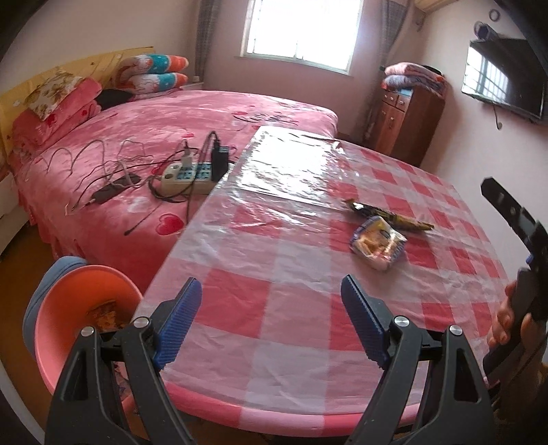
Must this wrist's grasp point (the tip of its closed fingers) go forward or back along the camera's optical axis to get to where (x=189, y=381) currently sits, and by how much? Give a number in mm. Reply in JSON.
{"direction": "back", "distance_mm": 22}

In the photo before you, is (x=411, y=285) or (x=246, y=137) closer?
(x=411, y=285)

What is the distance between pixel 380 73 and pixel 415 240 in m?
2.623

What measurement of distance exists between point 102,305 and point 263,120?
0.895 m

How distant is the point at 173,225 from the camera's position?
33.0cm

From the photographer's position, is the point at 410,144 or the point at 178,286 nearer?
the point at 178,286

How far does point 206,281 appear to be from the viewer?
175mm

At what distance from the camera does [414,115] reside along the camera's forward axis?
116.8 centimetres

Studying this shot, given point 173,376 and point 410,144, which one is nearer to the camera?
point 173,376

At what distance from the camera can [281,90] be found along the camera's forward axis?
2287mm

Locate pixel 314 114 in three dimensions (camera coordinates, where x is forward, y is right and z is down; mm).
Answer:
(1175, 276, -685)

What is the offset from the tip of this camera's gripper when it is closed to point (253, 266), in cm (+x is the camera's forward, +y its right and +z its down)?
(6.4, -1.7, 0.6)

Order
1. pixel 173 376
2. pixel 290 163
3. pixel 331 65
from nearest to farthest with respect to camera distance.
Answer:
pixel 173 376
pixel 290 163
pixel 331 65

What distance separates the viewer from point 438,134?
1.112 m

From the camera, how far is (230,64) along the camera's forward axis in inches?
85.85

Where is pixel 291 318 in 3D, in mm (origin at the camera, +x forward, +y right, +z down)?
(159, 17, 78)

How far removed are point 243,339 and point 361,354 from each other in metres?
0.098

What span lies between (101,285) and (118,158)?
489 millimetres

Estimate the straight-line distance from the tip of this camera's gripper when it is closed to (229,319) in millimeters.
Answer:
57

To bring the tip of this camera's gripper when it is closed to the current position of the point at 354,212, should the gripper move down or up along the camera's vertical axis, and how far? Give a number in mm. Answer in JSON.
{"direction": "up", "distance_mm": 50}

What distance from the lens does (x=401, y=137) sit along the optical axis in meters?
1.319

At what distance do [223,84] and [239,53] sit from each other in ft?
1.662

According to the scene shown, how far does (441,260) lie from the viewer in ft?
0.753

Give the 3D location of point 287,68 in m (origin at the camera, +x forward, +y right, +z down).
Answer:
(2.097, 0.205, -1.933)

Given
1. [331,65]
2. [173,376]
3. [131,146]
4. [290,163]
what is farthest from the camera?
[331,65]

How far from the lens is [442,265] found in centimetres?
22.2

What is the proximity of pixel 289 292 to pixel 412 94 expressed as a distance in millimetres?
1710
